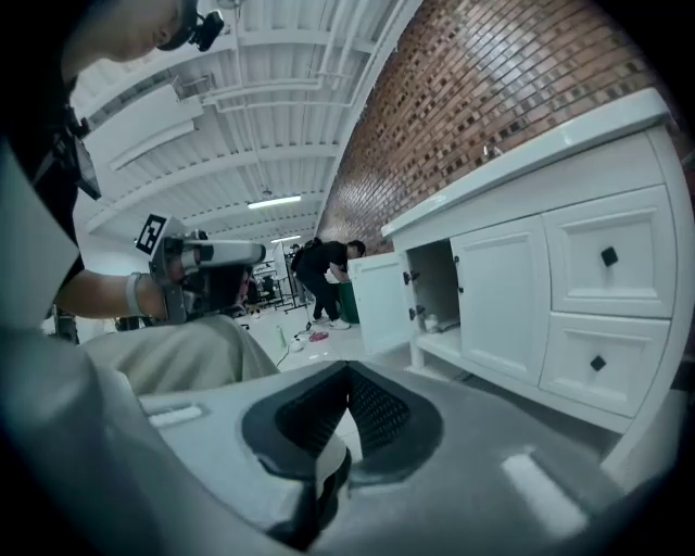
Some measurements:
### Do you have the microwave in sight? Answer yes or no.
No

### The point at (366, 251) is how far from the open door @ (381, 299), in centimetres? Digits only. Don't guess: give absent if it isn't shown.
162

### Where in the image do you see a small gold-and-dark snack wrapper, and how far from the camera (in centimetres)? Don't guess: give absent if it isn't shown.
absent

